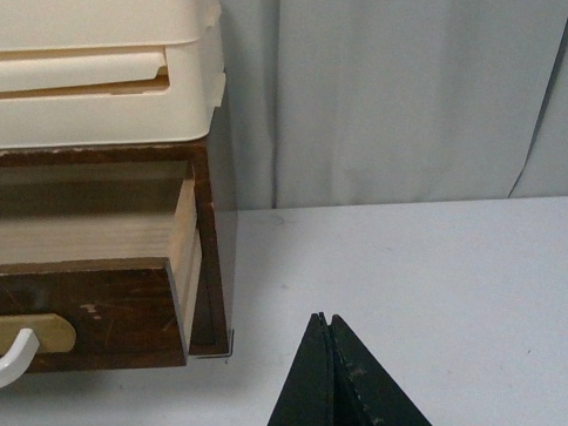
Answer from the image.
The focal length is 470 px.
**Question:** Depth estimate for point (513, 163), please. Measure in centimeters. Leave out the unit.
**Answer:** 63.6

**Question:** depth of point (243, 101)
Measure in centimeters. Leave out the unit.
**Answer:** 56.1

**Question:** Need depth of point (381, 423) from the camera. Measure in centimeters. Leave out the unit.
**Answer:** 6.8

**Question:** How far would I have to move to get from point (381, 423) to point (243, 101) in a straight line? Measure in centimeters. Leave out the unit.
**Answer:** 52.3

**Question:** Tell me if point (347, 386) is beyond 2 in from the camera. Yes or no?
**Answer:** yes

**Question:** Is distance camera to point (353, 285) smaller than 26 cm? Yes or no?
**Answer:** no

